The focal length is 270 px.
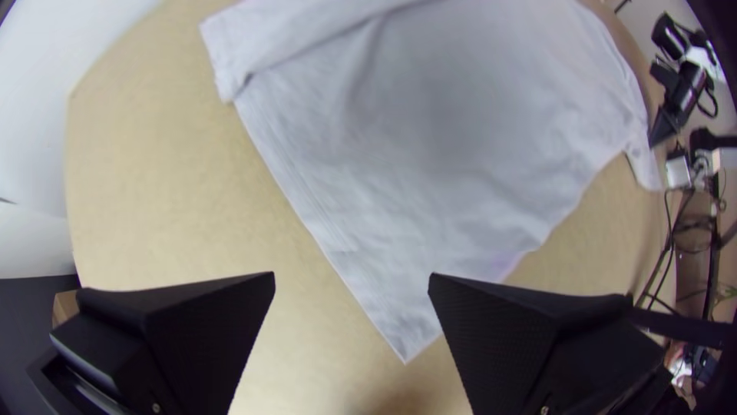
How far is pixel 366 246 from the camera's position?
0.200m

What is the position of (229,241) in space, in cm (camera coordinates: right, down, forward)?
(-10.1, 2.6, 20.2)

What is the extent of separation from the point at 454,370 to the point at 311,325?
131 millimetres

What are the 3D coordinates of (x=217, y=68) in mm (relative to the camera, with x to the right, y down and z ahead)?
(-138, -145, 219)

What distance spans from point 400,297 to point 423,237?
0.049 m

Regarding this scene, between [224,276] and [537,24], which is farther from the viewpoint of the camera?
[537,24]

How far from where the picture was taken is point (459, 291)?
8.3cm

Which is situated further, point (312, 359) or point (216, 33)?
point (216, 33)

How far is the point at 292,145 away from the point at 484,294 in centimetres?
18.2

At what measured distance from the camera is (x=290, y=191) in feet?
0.671

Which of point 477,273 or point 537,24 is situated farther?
point 537,24

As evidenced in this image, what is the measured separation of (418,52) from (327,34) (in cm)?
9.1

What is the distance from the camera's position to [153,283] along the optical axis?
19.8 cm

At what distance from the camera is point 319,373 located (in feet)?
0.622

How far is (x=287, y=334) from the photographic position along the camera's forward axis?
193 mm

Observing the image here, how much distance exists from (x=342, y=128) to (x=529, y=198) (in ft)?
0.586

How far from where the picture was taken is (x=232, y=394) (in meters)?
0.065

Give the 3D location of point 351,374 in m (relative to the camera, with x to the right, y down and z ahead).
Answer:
(0.000, 0.136, 0.189)

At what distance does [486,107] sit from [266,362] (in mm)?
301

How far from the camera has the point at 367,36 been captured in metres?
0.219

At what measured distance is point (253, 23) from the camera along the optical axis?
225 millimetres
